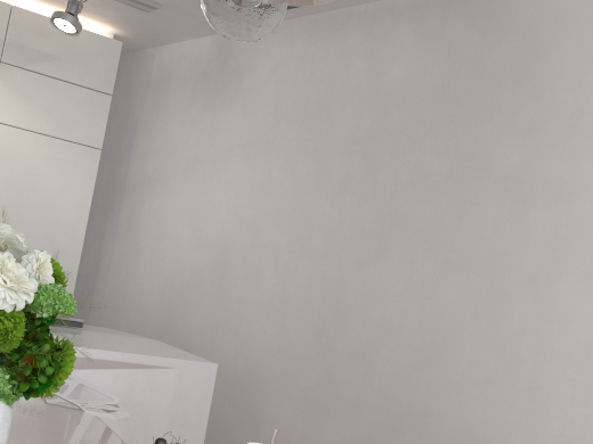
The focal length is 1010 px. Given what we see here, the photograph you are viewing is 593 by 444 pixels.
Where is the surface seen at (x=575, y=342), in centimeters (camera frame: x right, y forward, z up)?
(90, 320, -39)

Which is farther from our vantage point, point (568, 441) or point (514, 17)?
point (514, 17)

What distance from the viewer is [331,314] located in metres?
4.22

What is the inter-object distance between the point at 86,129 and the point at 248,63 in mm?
1074

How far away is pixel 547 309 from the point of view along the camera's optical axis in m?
3.32

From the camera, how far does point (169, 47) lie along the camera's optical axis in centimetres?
586

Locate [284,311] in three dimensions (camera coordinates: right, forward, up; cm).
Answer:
(-5, 449, -40)

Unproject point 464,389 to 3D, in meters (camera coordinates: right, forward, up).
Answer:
(0.60, 3.54, -0.60)

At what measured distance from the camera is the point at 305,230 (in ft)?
14.7

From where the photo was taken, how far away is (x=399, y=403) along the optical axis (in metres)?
3.79

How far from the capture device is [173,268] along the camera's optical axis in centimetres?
534

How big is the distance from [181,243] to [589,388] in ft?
8.87

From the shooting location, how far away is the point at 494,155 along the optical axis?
365cm

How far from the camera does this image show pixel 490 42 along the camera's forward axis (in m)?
3.78

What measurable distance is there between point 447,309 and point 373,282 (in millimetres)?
443

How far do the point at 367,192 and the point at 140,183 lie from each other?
2.01m

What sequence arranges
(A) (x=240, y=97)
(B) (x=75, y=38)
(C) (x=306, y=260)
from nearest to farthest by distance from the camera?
1. (C) (x=306, y=260)
2. (A) (x=240, y=97)
3. (B) (x=75, y=38)

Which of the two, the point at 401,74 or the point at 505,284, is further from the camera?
the point at 401,74

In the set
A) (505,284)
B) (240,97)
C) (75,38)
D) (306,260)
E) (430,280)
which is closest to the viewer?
(505,284)

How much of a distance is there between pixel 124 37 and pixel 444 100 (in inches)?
102

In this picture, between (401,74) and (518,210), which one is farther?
(401,74)

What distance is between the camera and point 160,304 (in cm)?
537

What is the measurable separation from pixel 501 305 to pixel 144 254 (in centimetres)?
264
